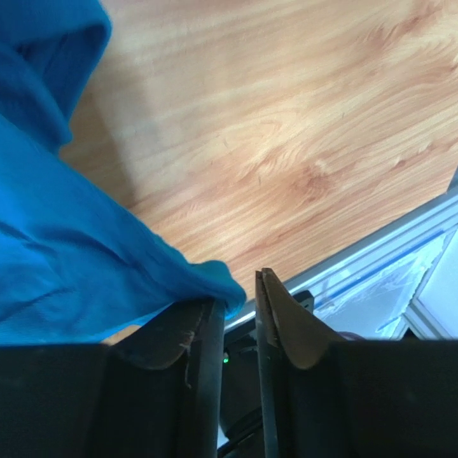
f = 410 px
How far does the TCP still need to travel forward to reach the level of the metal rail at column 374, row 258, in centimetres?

The metal rail at column 374, row 258 is 16.0 centimetres ahead.

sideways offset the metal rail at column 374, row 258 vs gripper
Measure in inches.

Looks like 5.4 inches to the right.

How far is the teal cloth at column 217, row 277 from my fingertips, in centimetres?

1.8 centimetres, roughly.

